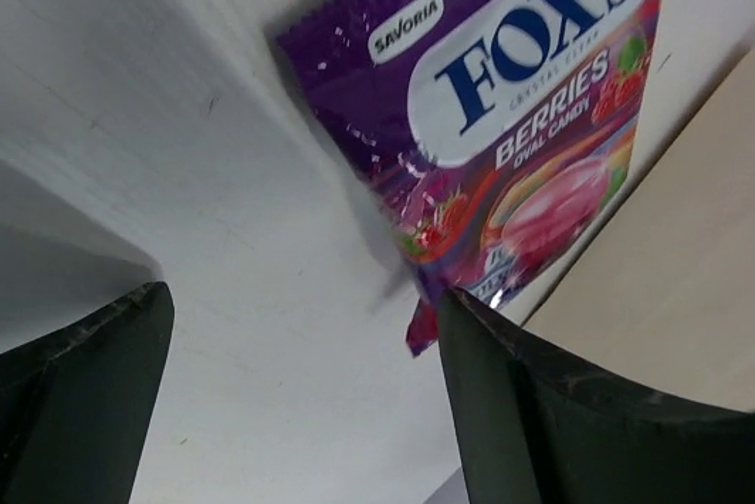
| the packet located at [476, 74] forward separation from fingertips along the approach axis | 5 centimeters. |
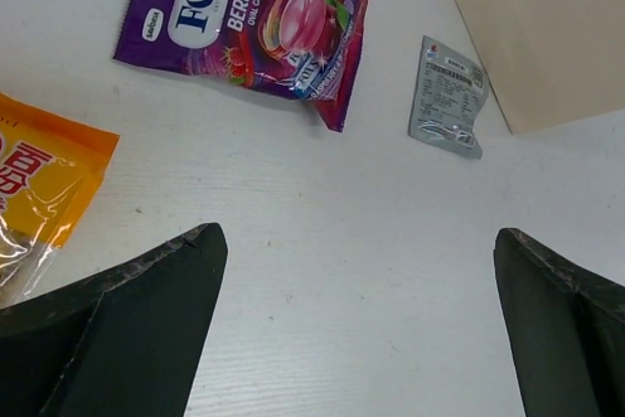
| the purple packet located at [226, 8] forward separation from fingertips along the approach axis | 23 centimeters. |
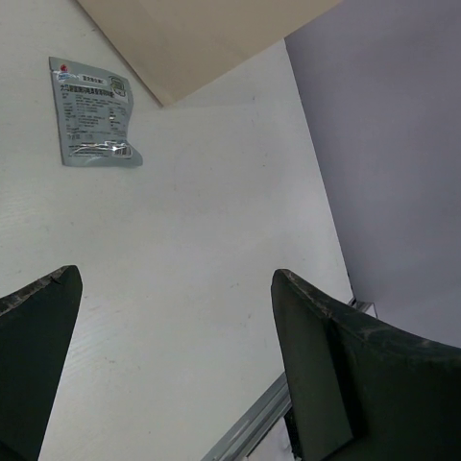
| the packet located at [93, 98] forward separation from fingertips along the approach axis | 27 centimeters. |
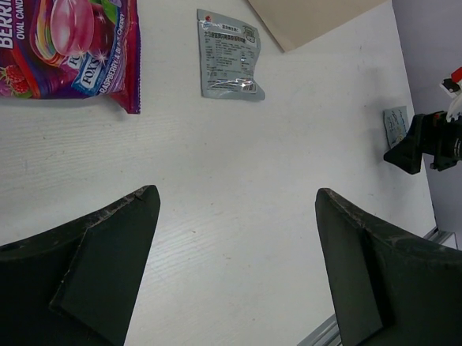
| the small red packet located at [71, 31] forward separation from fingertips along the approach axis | 16 centimeters. |
